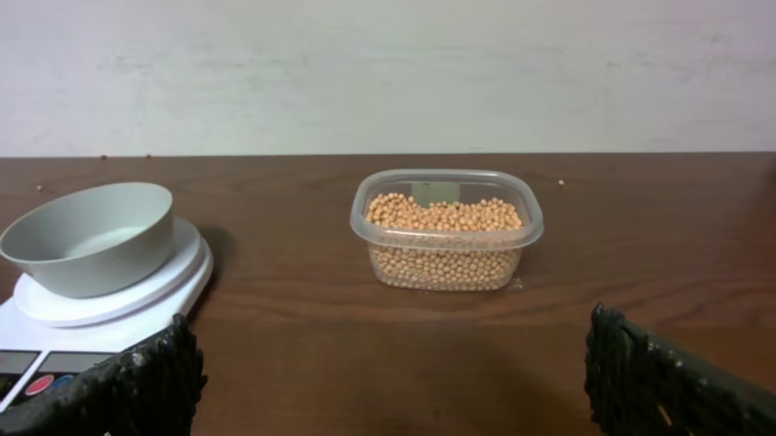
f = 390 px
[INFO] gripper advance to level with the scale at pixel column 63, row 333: 158 mm
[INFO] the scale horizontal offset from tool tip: 244 mm to the left
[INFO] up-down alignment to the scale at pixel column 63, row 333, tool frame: 132 mm down
